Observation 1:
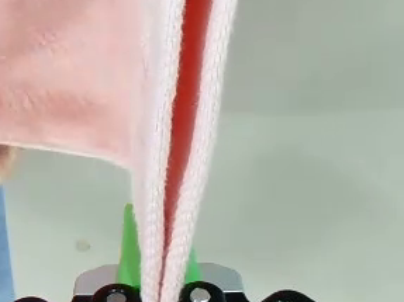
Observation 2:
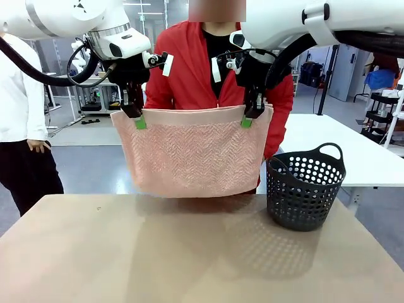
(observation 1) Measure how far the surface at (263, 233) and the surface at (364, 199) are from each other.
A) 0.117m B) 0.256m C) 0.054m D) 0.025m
A)

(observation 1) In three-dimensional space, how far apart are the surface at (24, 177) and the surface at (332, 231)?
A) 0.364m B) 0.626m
A)

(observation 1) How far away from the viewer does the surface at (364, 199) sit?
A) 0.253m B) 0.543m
B)

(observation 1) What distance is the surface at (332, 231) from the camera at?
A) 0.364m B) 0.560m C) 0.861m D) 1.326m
B)

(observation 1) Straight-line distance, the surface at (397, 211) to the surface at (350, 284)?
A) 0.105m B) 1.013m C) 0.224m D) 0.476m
A)

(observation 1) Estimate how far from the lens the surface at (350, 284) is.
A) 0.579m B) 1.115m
A)

